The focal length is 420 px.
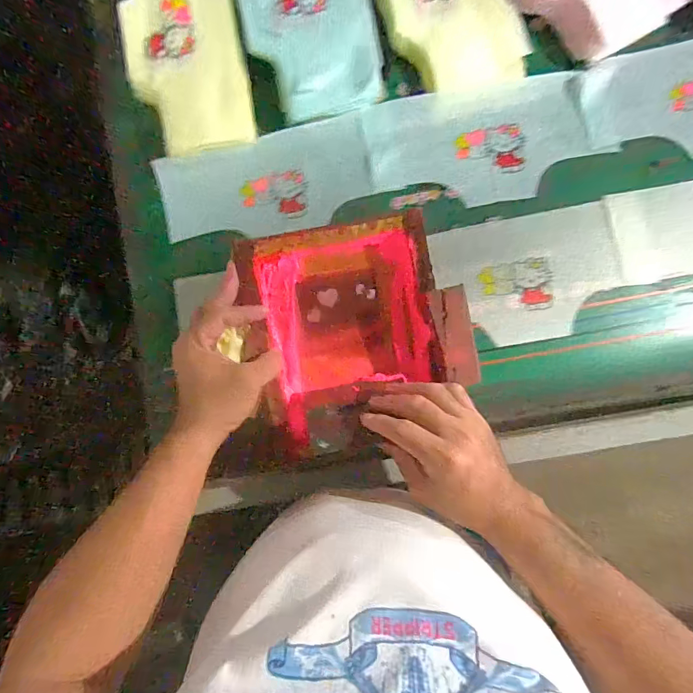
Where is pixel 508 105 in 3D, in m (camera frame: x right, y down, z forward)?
(0.202, -0.308, 0.565)

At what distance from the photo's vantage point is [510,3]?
0.56 m

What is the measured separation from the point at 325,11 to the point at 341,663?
0.69m

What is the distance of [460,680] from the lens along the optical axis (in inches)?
10.26

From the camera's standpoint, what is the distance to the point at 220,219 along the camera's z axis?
52.6cm

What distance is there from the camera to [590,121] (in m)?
0.57

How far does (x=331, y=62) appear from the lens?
527 mm

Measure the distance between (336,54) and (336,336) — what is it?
0.35 meters

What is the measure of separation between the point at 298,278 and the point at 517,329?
26.8 centimetres

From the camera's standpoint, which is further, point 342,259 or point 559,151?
point 559,151

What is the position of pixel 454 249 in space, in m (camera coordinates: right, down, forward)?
(0.131, -0.121, 0.538)

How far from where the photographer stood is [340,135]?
1.783ft

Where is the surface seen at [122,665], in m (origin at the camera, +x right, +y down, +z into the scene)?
(-0.193, 0.273, 0.331)

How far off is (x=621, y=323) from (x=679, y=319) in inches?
2.34

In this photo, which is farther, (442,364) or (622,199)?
(622,199)

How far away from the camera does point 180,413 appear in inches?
14.79

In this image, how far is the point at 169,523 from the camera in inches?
14.25

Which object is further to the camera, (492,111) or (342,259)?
(492,111)

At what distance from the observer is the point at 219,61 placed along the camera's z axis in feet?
1.74

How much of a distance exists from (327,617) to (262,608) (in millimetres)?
55

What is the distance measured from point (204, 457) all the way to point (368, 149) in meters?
0.43
